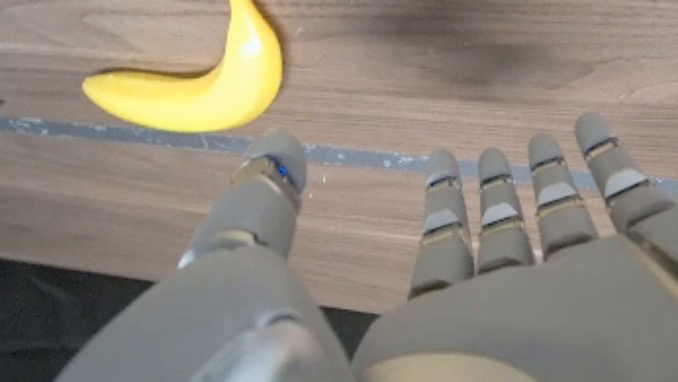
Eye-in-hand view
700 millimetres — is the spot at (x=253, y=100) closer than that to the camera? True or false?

true

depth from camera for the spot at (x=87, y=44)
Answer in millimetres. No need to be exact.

roughly 342 millimetres

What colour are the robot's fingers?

Mostly grey

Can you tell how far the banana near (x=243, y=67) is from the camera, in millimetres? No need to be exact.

roughly 278 millimetres

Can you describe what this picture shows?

A grey robotic hand with its fingers spread reaches over a wood-grain surface where a yellow banana lies near a grey stripe.

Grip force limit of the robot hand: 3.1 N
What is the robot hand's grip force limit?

The robot hand's grip force limit is 3.1 N.

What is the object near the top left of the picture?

A banana

